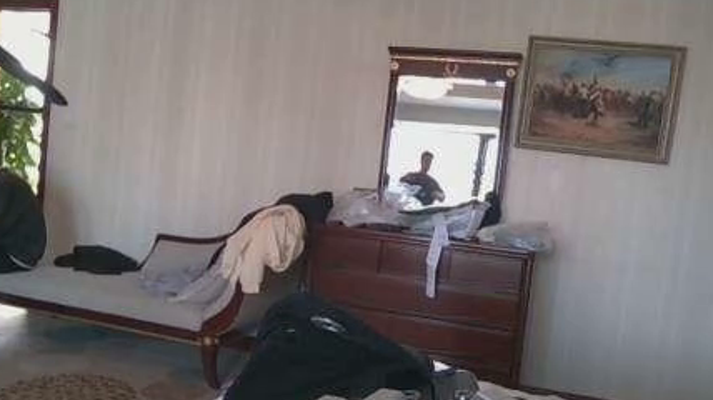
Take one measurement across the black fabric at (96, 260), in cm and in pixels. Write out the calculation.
Actual size ≈ 49.1 cm
Edges: (55, 260), (135, 260)
Size in pixels = 135 - 55 = 80 px
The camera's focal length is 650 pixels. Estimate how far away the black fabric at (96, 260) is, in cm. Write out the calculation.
Distance from the camera = focal length * actual size / size in pixels = 650 * 49.1 / 80 = 398.9 cm
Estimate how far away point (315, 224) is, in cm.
343.5
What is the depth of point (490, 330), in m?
3.236
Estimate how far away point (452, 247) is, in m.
3.267
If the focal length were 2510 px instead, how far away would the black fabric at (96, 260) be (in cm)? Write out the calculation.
Distance from the camera = focal length * actual size / size in pixels = 2510 * 49.1 / 80 = 1540.5 cm
